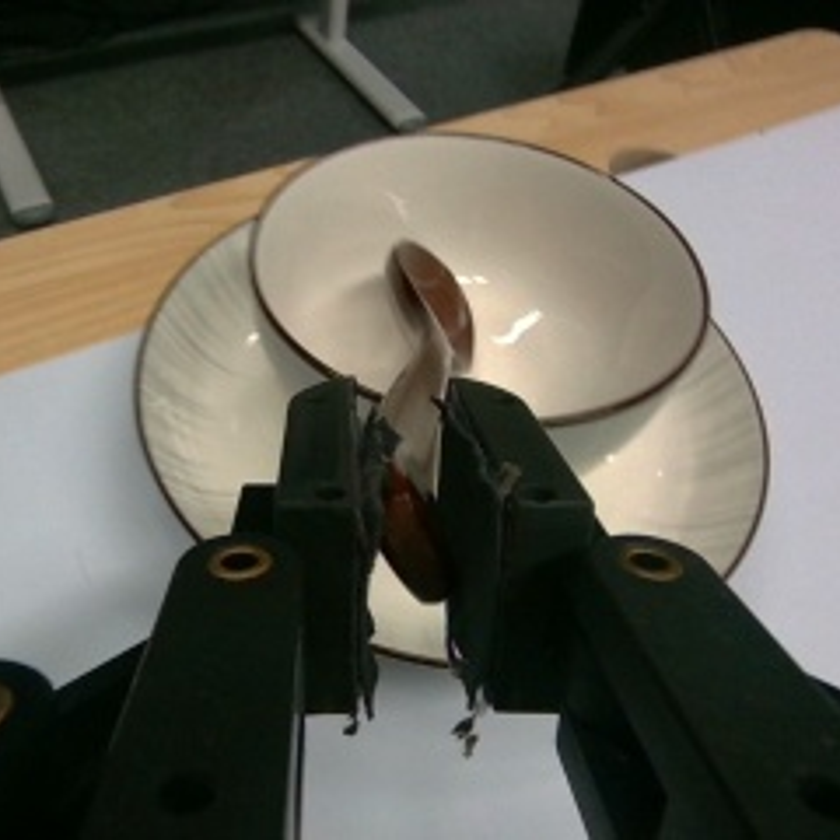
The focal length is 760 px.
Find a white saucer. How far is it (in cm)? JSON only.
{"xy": [666, 460], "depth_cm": 22.3}
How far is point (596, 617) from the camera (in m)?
0.070
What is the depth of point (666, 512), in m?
0.210
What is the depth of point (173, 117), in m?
1.483
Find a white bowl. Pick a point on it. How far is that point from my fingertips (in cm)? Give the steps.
Where the fingertips would meet: pixel (398, 464), depth ≈ 11.2 cm
White bowl: pixel (561, 253), depth ≈ 22.5 cm
Ahead = object depth - fingertip depth = 22.5 - 11.2 = 11.3 cm
Right of the fingertips ≈ 6.0 cm
Down from the fingertips ≈ -5.6 cm
Distance = sqrt(ahead^2 + right^2 + down^2) = sqrt(11.3^2 + 6.0^2 + (-5.6)^2) = 14.0 cm
